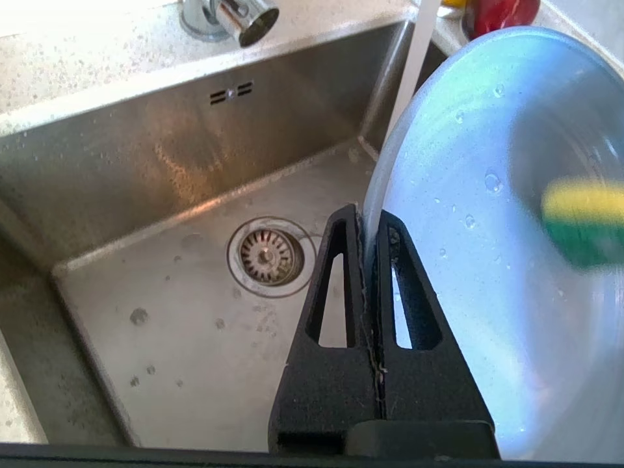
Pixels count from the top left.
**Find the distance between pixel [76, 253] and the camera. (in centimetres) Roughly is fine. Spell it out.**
forty-seven centimetres

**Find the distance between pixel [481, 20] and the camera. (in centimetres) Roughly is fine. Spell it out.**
forty-seven centimetres

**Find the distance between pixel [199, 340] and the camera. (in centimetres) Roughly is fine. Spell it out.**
forty-eight centimetres

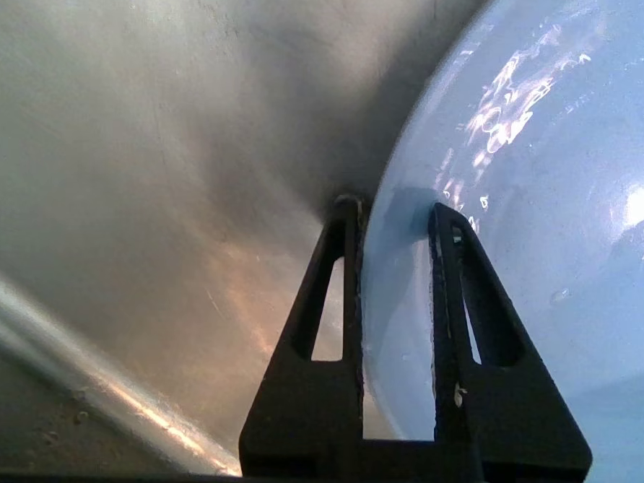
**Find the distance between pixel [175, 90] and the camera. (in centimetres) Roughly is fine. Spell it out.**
ten centimetres

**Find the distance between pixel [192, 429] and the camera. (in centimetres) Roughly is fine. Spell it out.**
fifteen centimetres

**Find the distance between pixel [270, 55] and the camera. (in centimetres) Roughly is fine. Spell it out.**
ten centimetres

